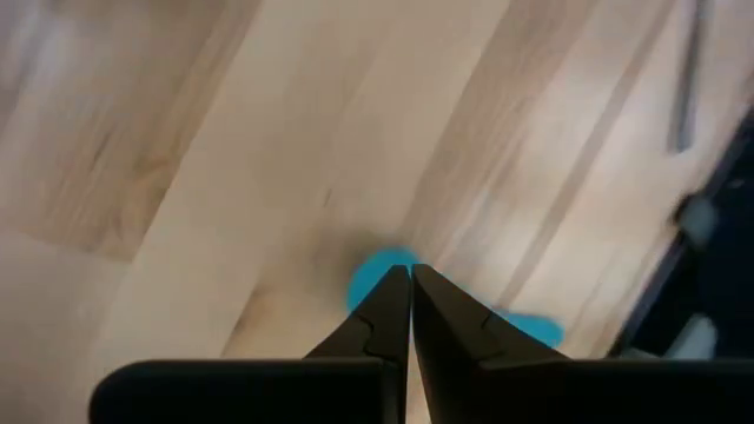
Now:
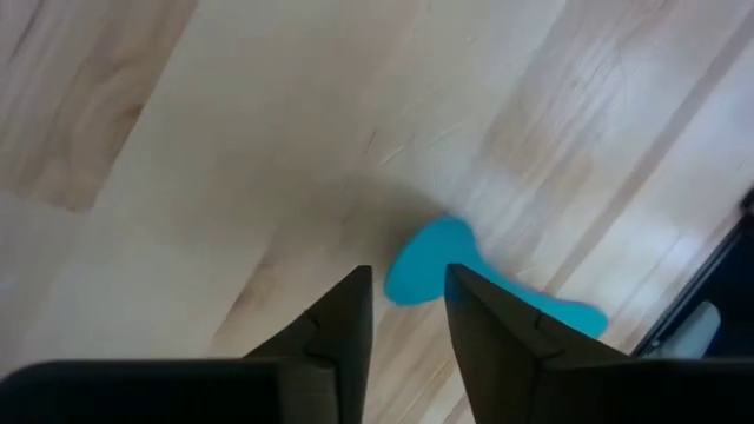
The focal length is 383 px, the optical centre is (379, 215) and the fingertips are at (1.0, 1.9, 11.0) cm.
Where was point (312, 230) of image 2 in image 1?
[289, 269]
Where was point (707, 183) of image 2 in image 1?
[633, 202]
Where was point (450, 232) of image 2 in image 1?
[402, 260]
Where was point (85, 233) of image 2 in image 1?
[131, 277]
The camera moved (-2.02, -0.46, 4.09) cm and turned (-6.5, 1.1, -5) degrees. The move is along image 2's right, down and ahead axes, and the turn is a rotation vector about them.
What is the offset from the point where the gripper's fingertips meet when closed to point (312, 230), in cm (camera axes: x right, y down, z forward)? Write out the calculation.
Same point in image 1: (289, 269)
Lens distortion: small
Corrected for the turn = (289, 269) rotated by (6.5, -1.1, 5) degrees = (280, 217)
Shift in x = 280 − 312 = -32 px
Pixels from centre = 280 − 379 = -99 px
Depth = (focal length × move right − pixels from centre × move ahead) ÷ shift = (383 × (-2.02) − (-99) × 4.09) ÷ (-32) = (-773.66 − (-404.91)) ÷ (-32) = -368.75 ÷ (-32) = 11.5 cm
Right of the camera = (x − centre x) × depth ÷ focal length = (312 − 379) × 11.5 ÷ 383 = -2.0 cm
Down from the camera = (y − centre y) × depth ÷ focal length = (230 − 215) × 11.5 ÷ 383 = 0.5 cm
Offset = (right, down, depth) − fingertips = (-2.0, 0.5, 11.5) − (1.0, 1.9, 11.0) = (-3.0, -1.4, 0.5) cm
Between the fingers? maybe
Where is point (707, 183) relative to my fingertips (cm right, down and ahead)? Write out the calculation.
Same point in image 1: (633, 202)
Lens distortion: small
Corrected for the turn = (633, 202) rotated by (6.5, -1.1, 5) degrees = (626, 181)
Shift in x = 626 − 707 = -81 px
Pixels from centre = 626 − 379 = 247 px
Depth = (focal length × move right − pixels from centre × move ahead) ÷ shift = (383 × (-2.02) − 247 × 4.09) ÷ (-81) = (-773.66 − 1010.23) ÷ (-81) = -1783.89 ÷ (-81) = 22.0 cm
Right of the camera ≈ 19.1 cm
Down from the camera ≈ -1.9 cm
Offset = (right, down, depth) − fingertips = (19.1, -1.9, 22.0) − (1.0, 1.9, 11.0) = (18.1, -3.8, 11.0) cm
Between the fingers? no
